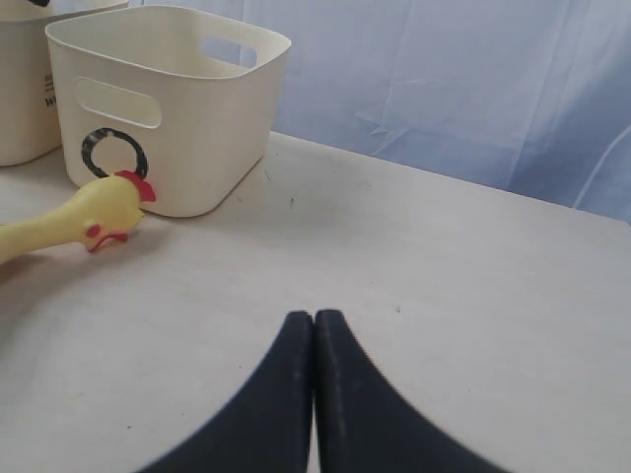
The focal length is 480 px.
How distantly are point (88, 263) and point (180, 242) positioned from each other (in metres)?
0.08

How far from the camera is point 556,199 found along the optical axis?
769 mm

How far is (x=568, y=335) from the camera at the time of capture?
1.377ft

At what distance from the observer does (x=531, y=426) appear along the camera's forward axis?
331mm

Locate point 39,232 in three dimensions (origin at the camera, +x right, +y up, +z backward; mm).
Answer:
(-196, -11, -348)

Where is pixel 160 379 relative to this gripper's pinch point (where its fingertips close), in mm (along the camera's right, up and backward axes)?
(-97, -71, -187)

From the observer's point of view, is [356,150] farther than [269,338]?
Yes

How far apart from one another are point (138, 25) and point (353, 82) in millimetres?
332

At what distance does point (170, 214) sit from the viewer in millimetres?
457

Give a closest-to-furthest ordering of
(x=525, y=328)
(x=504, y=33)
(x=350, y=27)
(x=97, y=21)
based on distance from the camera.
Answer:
(x=525, y=328) < (x=97, y=21) < (x=504, y=33) < (x=350, y=27)

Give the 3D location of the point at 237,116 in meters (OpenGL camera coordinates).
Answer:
(-0.071, 0.091, -0.445)

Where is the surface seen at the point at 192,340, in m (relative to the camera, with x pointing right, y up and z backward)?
(-0.085, -0.087, -0.339)

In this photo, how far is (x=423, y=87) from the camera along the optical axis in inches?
28.82

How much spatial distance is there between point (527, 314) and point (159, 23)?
1.658 feet

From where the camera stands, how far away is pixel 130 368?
311 mm

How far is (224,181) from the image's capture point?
0.48 meters

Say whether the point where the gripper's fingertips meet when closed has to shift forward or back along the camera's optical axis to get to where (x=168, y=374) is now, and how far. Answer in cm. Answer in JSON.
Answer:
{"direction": "forward", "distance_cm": 19.1}

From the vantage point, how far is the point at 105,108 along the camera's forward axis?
41.7 centimetres

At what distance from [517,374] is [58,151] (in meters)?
0.49

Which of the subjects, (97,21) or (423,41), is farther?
(423,41)

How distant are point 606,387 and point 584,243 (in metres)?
0.23

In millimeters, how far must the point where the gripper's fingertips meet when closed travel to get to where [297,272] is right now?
305

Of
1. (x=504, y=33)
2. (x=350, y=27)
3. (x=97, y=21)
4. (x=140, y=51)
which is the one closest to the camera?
(x=97, y=21)

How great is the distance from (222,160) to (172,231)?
0.08 metres

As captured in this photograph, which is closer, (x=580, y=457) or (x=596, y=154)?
(x=580, y=457)

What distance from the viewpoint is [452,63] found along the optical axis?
0.70 meters

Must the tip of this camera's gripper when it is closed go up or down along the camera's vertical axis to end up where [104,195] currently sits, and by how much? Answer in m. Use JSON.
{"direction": "up", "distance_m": 0.048}
